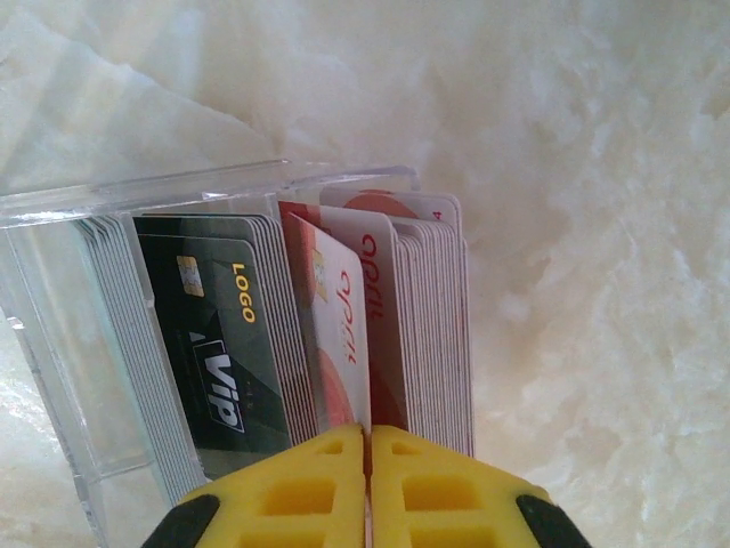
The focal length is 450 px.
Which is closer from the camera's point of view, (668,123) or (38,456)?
(38,456)

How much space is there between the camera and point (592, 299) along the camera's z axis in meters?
0.210

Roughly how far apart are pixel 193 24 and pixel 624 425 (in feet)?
0.887

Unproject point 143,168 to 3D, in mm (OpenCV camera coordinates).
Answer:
(-72, -36, 145)

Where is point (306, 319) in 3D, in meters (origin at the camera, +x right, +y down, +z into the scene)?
(-0.015, 0.010, 0.112)

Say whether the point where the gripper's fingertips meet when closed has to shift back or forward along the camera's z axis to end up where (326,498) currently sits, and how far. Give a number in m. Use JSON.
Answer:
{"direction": "back", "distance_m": 0.022}

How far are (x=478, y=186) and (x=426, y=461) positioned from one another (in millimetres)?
129

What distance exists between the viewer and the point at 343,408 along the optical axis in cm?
10.4

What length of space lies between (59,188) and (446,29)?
14.0cm

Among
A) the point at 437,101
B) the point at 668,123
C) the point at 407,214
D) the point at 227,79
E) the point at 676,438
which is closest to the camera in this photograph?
the point at 407,214

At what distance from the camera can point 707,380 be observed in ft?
0.819

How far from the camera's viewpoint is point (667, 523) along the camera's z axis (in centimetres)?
27.6

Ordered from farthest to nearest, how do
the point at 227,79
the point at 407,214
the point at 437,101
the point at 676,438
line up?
the point at 676,438
the point at 437,101
the point at 227,79
the point at 407,214

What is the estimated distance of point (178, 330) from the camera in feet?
0.425

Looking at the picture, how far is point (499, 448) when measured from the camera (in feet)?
0.723

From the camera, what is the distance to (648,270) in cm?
21.5

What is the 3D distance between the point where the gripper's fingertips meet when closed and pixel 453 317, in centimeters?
3.3

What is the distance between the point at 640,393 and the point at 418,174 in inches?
6.90

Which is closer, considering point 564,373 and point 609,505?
point 564,373

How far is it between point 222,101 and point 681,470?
31.6 centimetres

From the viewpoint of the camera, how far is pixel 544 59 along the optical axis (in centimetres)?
17.1

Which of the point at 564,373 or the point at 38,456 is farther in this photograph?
the point at 564,373

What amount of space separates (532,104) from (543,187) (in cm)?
3.4

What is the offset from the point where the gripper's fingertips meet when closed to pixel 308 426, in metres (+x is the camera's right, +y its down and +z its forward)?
(-0.016, 0.003, 0.024)

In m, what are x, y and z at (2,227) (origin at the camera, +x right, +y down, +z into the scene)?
(-0.113, -0.016, 0.138)

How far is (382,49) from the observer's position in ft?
0.507

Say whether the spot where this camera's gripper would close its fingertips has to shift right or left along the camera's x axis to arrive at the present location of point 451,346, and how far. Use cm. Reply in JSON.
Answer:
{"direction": "right", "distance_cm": 1.9}
